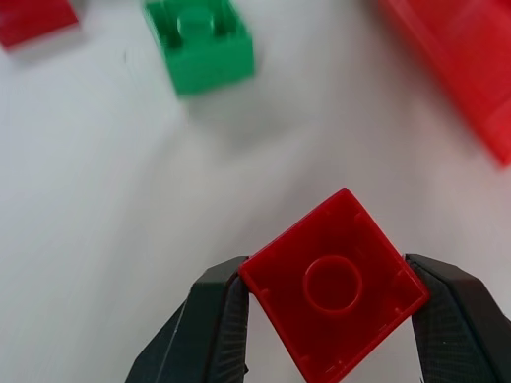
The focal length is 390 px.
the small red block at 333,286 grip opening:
0.032 m
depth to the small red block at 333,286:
0.090 m
